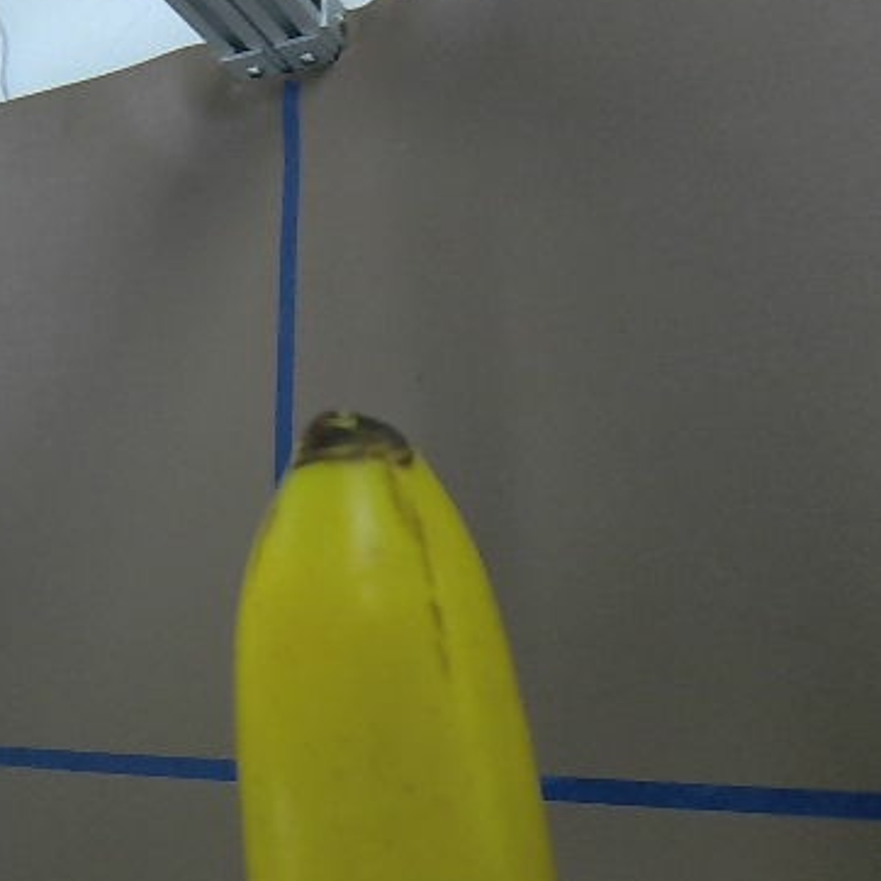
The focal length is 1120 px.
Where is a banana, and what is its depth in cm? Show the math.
Pixel: (397, 843)
Edges: (236, 737), (519, 705)
Size in pixels = sqrt((519 - 236)**2 + (737 - 705)**2) = 285 px
Real size ~ 3.6 cm
Distance from the camera = focal length * real size / size in pixels = 1120 * 3.6 / 285 = 14.1 cm
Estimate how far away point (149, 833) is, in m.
0.550
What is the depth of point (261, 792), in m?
0.140
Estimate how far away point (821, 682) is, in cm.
43.6
